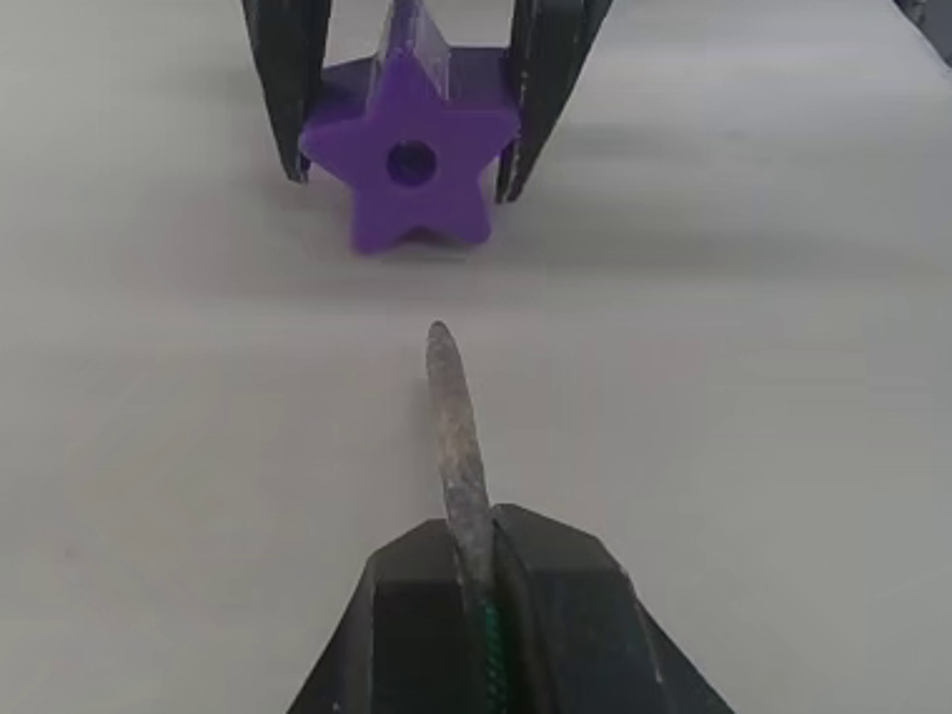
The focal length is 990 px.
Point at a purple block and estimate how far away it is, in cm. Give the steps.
Pixel: (417, 119)
Edge pixels: (377, 248), (437, 30)
Span in the image = sqrt((437 - 377)**2 + (248 - 30)**2) = 226 px
Actual span ~ 3.6 cm
Depth = focal length * actual span / span in the image = 990 * 3.6 / 226 = 15.8 cm
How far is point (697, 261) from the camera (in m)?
0.16
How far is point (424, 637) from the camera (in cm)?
7.1
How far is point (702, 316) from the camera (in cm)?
14.9
